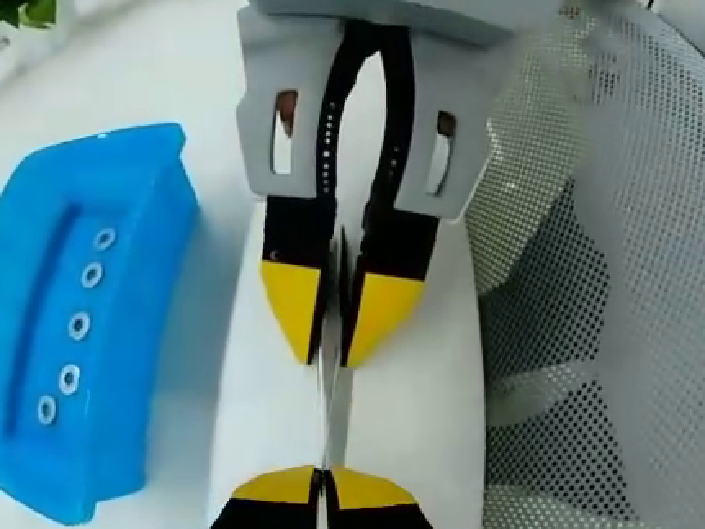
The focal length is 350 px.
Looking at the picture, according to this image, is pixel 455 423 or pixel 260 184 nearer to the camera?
pixel 260 184

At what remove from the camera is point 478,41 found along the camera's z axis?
8.0 centimetres

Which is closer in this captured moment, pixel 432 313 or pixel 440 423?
pixel 440 423

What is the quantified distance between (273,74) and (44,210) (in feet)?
0.567

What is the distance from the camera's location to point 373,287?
0.114 metres

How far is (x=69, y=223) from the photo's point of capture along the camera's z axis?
0.162 meters

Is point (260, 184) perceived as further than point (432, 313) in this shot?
No

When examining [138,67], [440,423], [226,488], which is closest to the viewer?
[226,488]

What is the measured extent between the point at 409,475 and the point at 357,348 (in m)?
0.059

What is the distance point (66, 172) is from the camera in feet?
0.470

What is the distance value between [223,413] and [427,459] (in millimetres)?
88

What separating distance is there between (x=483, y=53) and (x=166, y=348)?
168 mm

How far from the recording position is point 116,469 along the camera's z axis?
3.43 inches

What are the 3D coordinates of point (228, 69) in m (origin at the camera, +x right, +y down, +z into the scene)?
(-0.101, -0.170, 0.248)

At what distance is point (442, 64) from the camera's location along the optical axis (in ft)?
0.286

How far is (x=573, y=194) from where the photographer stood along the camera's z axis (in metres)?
0.158

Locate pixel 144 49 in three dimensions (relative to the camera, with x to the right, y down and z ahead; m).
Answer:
(-0.224, -0.251, 0.281)

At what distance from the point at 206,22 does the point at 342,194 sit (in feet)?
1.080

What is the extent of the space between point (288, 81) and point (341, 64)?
1.6 cm

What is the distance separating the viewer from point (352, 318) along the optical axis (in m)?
0.122

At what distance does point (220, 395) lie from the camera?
12.9 cm

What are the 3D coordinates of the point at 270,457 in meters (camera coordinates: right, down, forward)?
(-0.032, 0.077, 0.119)

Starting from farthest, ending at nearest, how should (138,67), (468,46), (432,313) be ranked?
1. (138,67)
2. (432,313)
3. (468,46)
